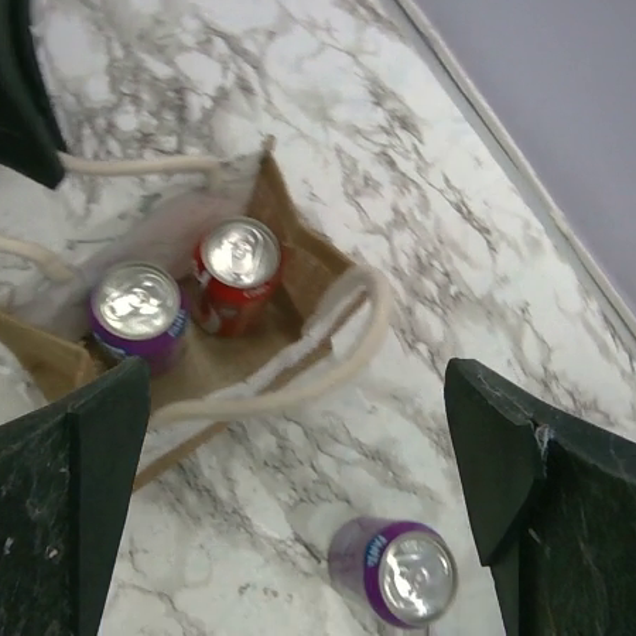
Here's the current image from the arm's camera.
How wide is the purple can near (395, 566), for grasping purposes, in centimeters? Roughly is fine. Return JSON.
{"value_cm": 6}

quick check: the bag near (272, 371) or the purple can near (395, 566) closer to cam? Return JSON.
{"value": "purple can"}

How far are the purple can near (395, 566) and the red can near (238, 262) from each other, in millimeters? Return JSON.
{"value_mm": 224}

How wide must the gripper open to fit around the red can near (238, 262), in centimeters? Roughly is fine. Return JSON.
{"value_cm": 6}

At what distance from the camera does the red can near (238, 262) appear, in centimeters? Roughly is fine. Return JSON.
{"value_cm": 39}

